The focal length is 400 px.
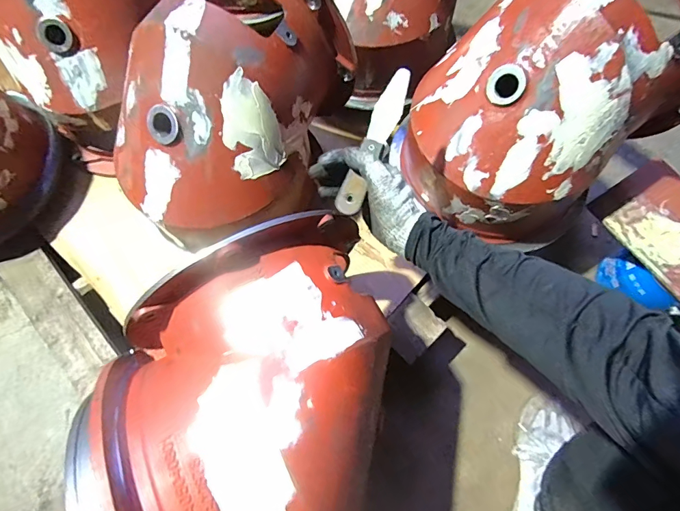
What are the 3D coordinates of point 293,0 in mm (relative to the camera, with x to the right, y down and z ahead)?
(-61, -338, 537)

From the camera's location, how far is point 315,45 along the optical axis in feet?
1.87

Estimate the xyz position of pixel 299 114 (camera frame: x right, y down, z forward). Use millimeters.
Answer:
(-58, -205, 588)

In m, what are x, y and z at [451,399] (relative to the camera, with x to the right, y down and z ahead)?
(0.212, 0.273, 0.766)

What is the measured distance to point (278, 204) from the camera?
61.3 centimetres

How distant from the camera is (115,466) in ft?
1.13

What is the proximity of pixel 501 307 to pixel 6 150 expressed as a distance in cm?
82.5

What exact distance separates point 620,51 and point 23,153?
0.94 m

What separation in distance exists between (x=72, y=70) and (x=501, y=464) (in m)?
1.00

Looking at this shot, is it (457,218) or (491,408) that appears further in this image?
(491,408)

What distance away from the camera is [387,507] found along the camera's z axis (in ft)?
2.26

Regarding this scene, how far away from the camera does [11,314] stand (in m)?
0.84

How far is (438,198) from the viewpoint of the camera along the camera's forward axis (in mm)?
652

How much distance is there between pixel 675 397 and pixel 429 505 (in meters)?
0.55

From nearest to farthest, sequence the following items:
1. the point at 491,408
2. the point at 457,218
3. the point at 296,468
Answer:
the point at 296,468 → the point at 457,218 → the point at 491,408

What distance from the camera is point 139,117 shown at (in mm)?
555

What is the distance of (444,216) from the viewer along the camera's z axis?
681 millimetres

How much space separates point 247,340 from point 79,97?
56.3cm

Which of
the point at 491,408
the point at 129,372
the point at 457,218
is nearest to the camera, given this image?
the point at 129,372

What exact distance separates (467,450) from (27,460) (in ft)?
2.67

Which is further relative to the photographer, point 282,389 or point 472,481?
point 472,481

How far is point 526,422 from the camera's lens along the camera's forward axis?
0.70m

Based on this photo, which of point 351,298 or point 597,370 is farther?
point 351,298
